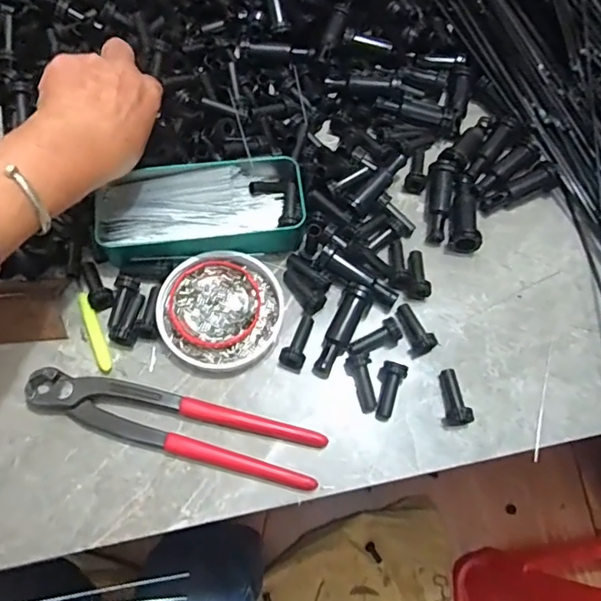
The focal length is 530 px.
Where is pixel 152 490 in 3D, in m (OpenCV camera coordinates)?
(-0.096, 0.123, 0.345)

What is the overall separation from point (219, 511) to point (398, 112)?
348 mm

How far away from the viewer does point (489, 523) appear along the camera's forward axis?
1.170m

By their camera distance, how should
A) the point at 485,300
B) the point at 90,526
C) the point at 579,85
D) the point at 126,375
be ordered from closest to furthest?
the point at 90,526 → the point at 126,375 → the point at 485,300 → the point at 579,85

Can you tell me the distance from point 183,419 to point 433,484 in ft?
3.088

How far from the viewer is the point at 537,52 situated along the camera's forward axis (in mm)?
481

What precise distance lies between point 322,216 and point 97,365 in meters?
0.200

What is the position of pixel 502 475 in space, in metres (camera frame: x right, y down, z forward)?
(0.454, 0.393, 1.199)

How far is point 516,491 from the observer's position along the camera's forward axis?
1.190 m

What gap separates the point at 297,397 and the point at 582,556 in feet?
3.530

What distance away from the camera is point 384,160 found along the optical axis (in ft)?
1.456

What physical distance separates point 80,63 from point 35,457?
0.265m

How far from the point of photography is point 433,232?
42.3cm

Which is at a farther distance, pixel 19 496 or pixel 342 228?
pixel 342 228

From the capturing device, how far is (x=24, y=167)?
285mm

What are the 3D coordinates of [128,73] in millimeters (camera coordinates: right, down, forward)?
(-121, -159, 363)

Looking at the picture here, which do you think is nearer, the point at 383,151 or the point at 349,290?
the point at 349,290

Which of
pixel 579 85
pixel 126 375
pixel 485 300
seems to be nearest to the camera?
pixel 126 375

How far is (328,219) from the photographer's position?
1.354 feet

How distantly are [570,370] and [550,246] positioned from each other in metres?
0.103

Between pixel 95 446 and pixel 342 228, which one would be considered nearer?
pixel 95 446

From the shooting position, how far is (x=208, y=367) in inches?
14.68

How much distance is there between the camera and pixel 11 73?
0.437 metres
